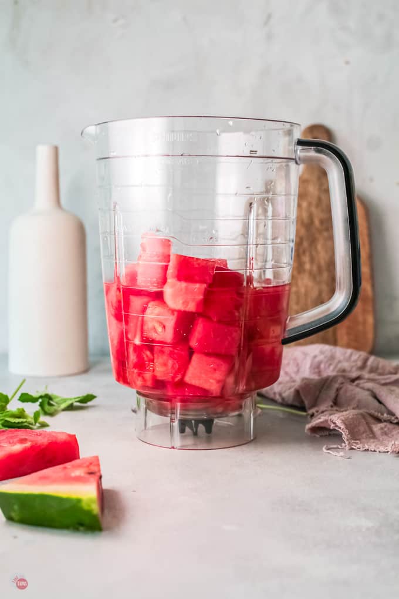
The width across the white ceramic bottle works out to 2.9 in.
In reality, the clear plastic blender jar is 7.5 in wide.
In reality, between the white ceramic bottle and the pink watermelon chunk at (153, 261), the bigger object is the white ceramic bottle.
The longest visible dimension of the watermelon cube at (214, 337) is 1.4 in.
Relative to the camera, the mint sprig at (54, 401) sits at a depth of 36.6 in.
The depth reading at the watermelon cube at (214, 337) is 30.9 in.
